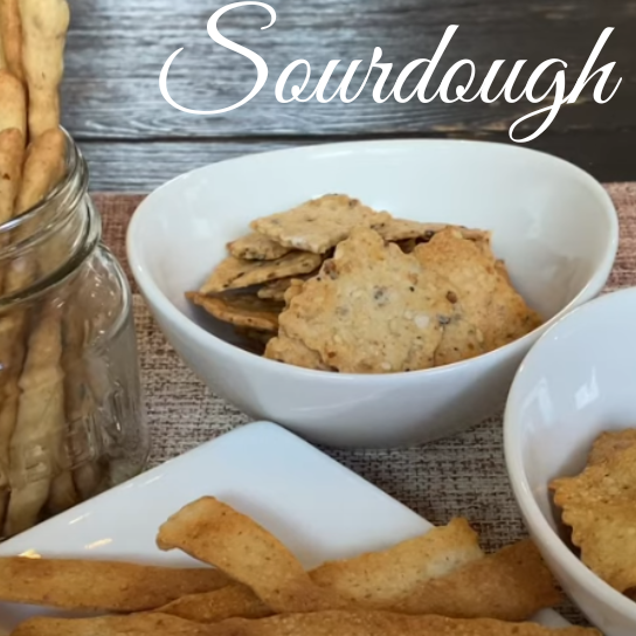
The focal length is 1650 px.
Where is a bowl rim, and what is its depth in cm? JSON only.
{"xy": [332, 378], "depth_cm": 43.2}
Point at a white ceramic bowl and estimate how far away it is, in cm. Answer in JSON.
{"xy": [408, 187], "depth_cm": 52.9}
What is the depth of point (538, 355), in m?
0.427
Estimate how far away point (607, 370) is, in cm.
44.7
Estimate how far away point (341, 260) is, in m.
0.468
